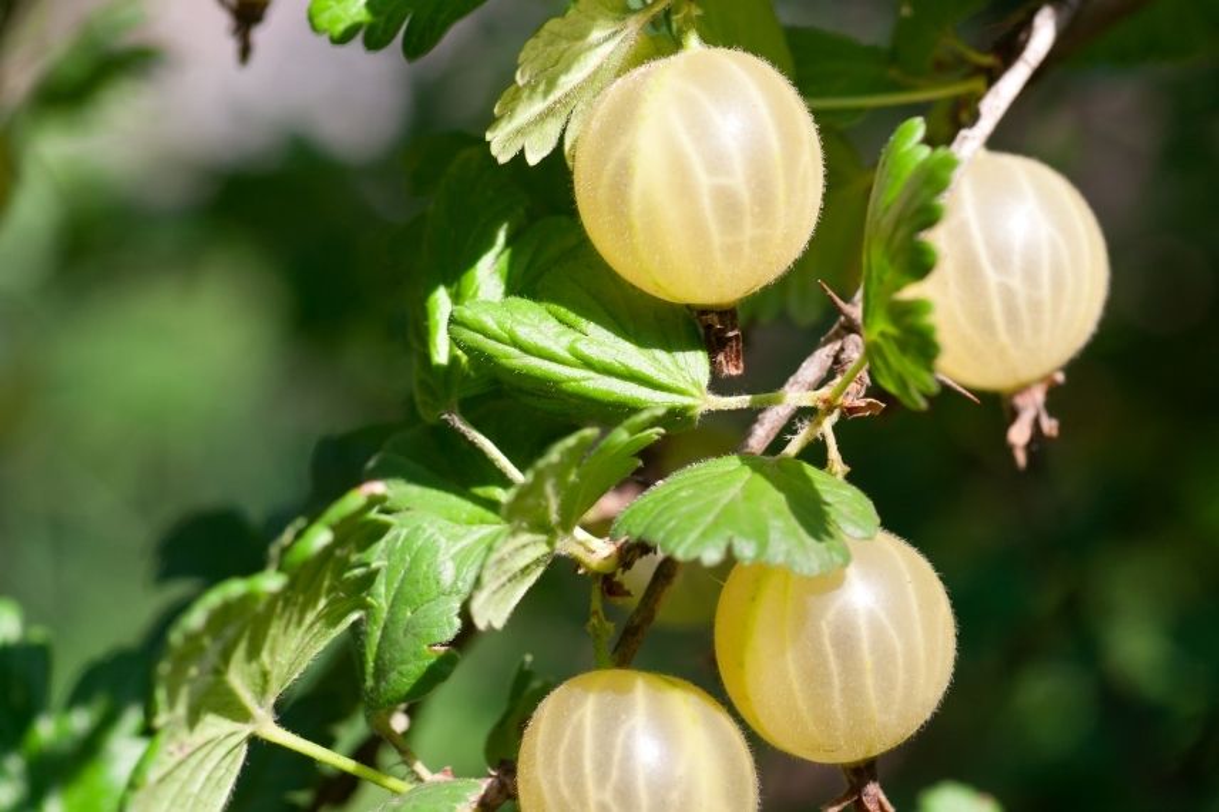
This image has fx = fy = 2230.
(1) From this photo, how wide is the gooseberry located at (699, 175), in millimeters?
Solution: About 17 millimeters.
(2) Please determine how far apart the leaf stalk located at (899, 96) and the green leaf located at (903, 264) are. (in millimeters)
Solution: About 48 millimeters.
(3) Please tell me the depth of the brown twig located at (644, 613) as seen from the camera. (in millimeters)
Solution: About 158 millimeters.
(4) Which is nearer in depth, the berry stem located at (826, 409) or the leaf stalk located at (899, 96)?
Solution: The berry stem.
